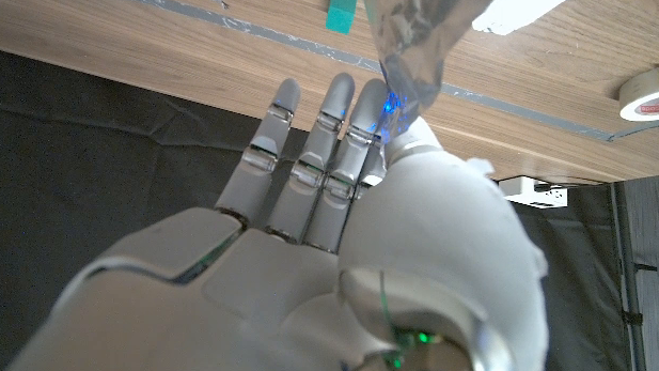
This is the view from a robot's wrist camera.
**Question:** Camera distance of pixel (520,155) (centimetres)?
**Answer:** The camera is 49.0 cm from pixel (520,155).

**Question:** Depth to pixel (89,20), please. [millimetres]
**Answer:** That's 358 mm.

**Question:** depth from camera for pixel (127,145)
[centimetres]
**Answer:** Somewhere near 51.8 cm.

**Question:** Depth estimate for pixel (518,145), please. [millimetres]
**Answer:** Depth: 456 mm.

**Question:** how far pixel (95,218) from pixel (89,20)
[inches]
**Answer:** Best guess: 13.2 in.

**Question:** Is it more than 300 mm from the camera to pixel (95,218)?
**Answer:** Yes

